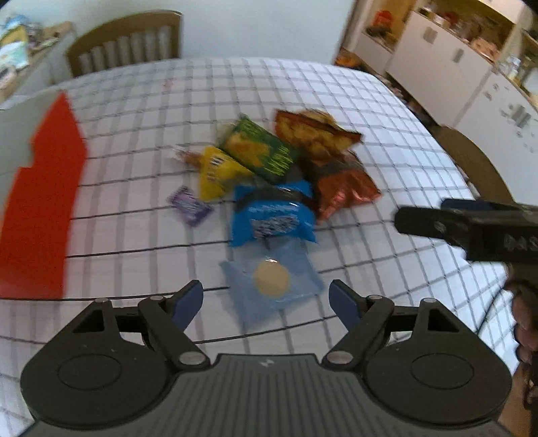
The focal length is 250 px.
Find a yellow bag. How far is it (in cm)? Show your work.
Pixel: (221, 172)
Endpoints: (201, 199), (231, 157)
Size in pixels = √((231 - 201)² + (199 - 157)²) = 52 px
True size ≈ 5.5 cm
Distance from the camera = focal length · true size / size in pixels = 250 · 5.5 / 52 = 26.4 cm
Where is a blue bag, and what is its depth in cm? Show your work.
Pixel: (277, 210)
Endpoints: (234, 215), (312, 210)
Size in pixels = √((312 - 234)² + (215 - 210)²) = 78 px
True size ≈ 7.5 cm
Distance from the camera = focal length · true size / size in pixels = 250 · 7.5 / 78 = 24.0 cm
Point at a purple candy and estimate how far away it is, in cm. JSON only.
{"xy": [193, 210], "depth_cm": 25.0}
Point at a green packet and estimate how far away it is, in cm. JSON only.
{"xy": [258, 151], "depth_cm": 26.3}
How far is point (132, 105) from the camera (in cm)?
33.2
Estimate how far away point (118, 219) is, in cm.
23.7
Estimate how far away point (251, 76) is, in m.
0.42
